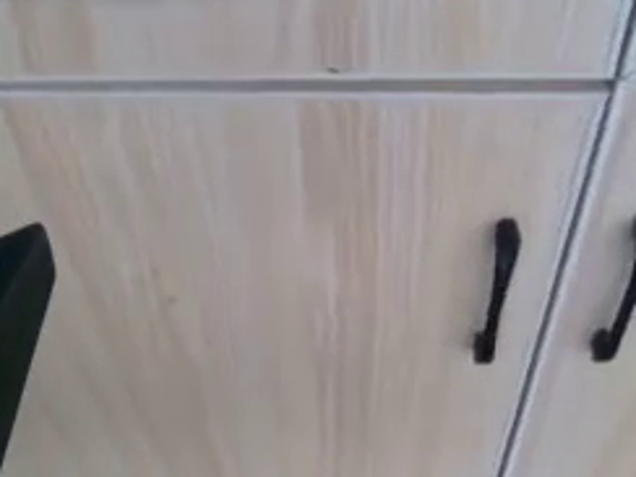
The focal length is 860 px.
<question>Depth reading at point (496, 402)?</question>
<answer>0.600 m</answer>
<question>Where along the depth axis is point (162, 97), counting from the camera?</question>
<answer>0.403 m</answer>
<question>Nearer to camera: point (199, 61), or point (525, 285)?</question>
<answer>point (199, 61)</answer>
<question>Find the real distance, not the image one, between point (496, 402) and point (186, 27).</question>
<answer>0.356 m</answer>
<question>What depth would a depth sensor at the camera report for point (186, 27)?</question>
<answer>0.378 m</answer>
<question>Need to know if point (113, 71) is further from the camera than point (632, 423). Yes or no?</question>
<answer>no</answer>
